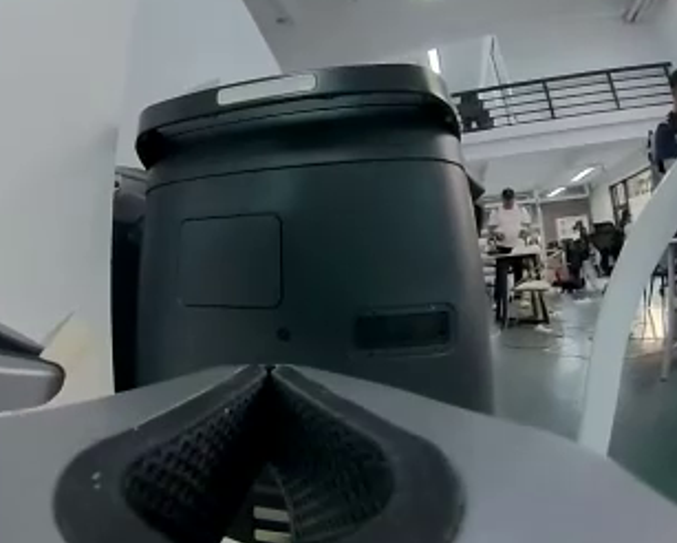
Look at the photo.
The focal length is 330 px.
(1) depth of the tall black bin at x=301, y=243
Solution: 42.6 centimetres
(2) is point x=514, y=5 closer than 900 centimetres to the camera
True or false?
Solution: True
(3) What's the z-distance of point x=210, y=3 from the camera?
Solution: 189.0 centimetres
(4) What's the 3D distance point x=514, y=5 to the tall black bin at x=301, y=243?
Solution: 651.4 centimetres
